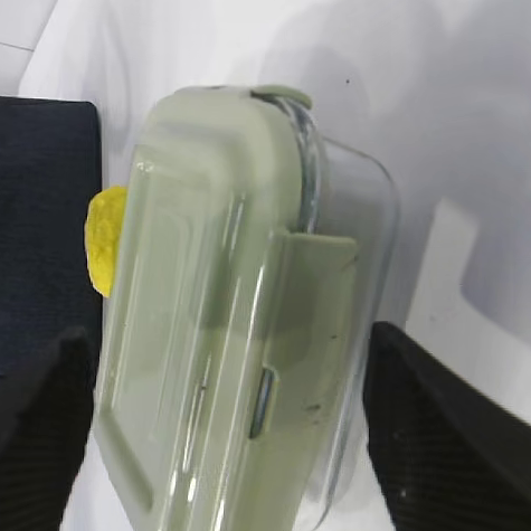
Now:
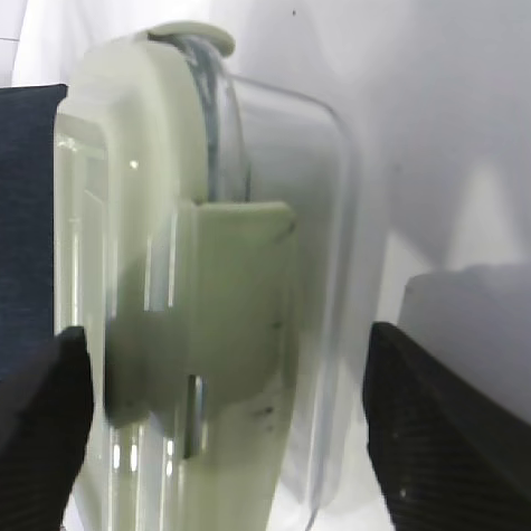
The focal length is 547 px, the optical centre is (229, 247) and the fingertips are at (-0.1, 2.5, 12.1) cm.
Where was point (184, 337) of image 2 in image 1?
[264, 338]
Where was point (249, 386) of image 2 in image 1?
[306, 384]
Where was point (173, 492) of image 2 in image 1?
[236, 465]
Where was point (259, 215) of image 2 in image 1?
[335, 246]
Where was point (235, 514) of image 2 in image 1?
[280, 492]
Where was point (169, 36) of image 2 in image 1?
[267, 95]
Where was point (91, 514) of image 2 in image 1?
[137, 495]
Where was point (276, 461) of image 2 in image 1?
[315, 452]
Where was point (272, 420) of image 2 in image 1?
[318, 416]
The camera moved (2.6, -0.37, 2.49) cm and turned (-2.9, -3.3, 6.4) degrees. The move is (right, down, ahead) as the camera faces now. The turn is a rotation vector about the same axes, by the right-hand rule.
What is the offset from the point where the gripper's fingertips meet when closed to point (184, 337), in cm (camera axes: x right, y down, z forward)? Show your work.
Same point in image 1: (264, 338)
Lens distortion: small
With the camera's turn undone = (264, 338) rotated by (2.9, 3.3, -6.4) degrees = (304, 304)
Disparity in x = 304 - 184 = 120 px
Pixels from centre = 304 - 229 = 75 px
Depth = (focal length * move right - pixels from centre * move ahead) / disparity = (547 * 2.6 - 75 * 2.49) / 120 = (1422.2 - 186.75) / 120 = 1235.45 / 120 = 10.3 cm
Right of the camera = (x - centre x) * depth / focal length = (184 - 229) * 10.3 / 547 = -0.8 cm
Down from the camera = (y - centre y) * depth / focal length = (337 - 247) * 10.3 / 547 = 1.7 cm
From the fingertips = (right, down, depth) - fingertips = (-0.8, 1.7, 10.3) - (-0.1, 2.5, 12.1) = (-0.7, -0.8, -1.8) cm
Is that point where the fingertips would close? maybe
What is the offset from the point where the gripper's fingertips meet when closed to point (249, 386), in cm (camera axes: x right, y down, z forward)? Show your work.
Same point in image 1: (306, 384)
Lens distortion: small
With the camera's turn undone = (306, 384) rotated by (2.9, 3.3, -6.4) degrees = (351, 345)
Disparity in x = 351 - 249 = 102 px
Pixels from centre = 351 - 229 = 122 px
Depth = (focal length * move right - pixels from centre * move ahead) / disparity = (547 * 2.6 - 122 * 2.49) / 102 = (1422.2 - 303.78) / 102 = 1118.42 / 102 = 11.0 cm
Right of the camera = (x - centre x) * depth / focal length = (249 - 229) * 11.0 / 547 = 0.4 cm
Down from the camera = (y - centre y) * depth / focal length = (386 - 247) * 11.0 / 547 = 2.8 cm
From the fingertips = (right, down, depth) - fingertips = (0.4, 2.8, 11.0) - (-0.1, 2.5, 12.1) = (0.5, 0.3, -1.1) cm
Is that point where the fingertips would close? yes
